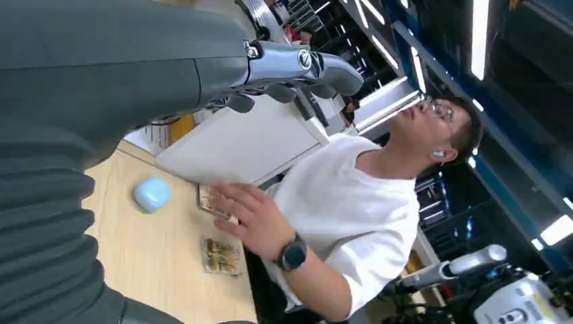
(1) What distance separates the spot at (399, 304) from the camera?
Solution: Close to 6.0 feet.
